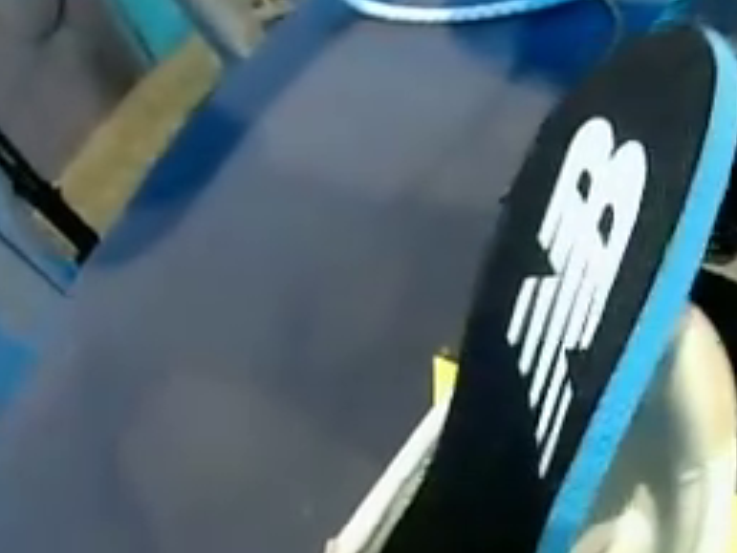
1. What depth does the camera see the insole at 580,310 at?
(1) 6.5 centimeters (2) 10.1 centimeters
2
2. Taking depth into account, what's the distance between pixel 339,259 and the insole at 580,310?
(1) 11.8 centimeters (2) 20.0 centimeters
2
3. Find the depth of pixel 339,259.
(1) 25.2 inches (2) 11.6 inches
2
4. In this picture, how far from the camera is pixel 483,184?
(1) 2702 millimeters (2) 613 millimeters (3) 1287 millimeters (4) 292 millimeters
4
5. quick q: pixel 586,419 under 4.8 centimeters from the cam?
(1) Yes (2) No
2
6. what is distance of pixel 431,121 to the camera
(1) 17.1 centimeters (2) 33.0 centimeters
2
